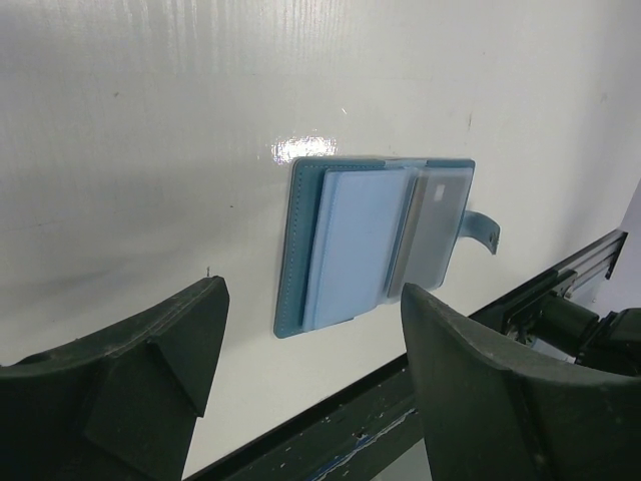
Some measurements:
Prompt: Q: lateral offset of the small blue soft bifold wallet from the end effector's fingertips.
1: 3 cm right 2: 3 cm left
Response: 1

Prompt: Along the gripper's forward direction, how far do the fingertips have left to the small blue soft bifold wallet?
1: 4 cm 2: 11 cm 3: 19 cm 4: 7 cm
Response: 4

